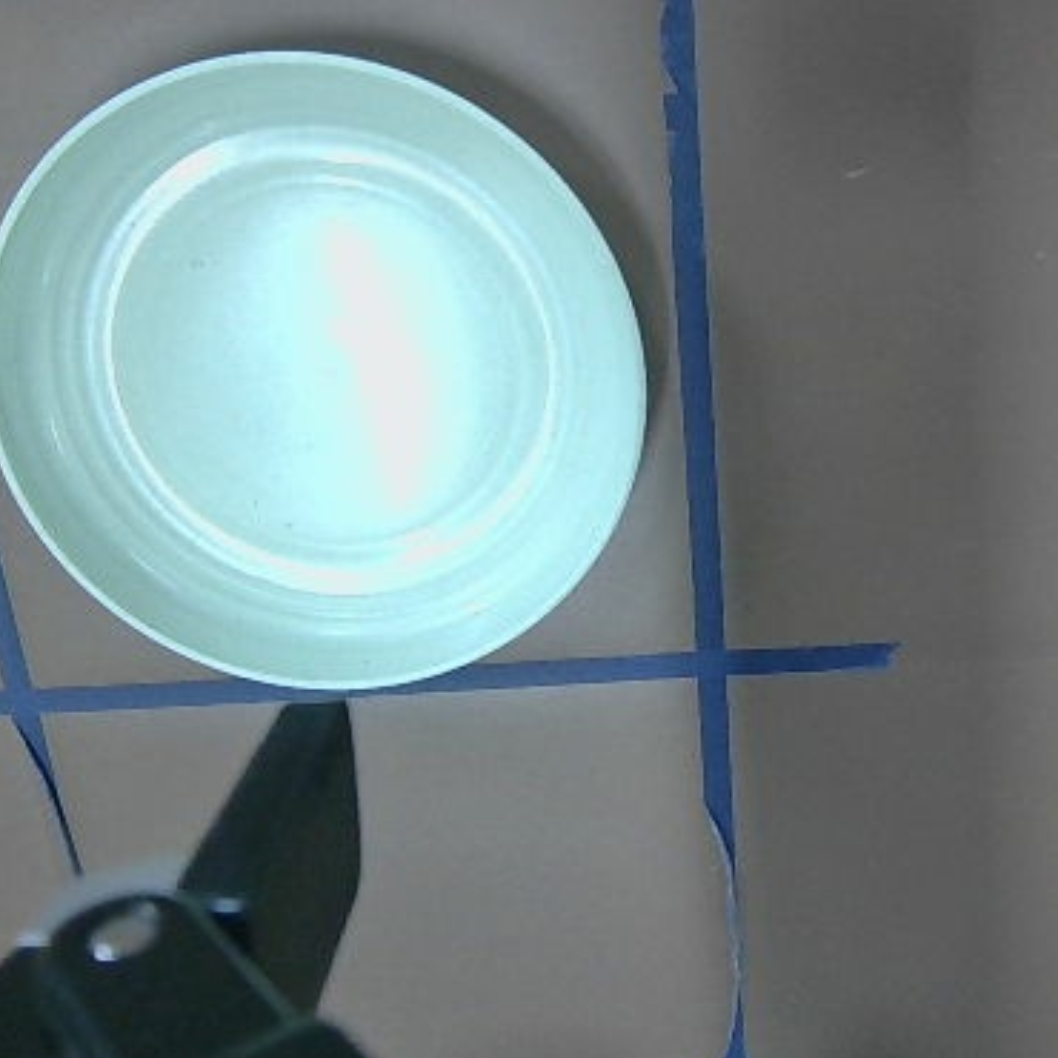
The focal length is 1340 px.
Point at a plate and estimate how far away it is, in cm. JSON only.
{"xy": [313, 381], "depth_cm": 41.3}
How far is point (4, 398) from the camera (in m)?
0.399
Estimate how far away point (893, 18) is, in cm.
38.3
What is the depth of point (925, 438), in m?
0.425
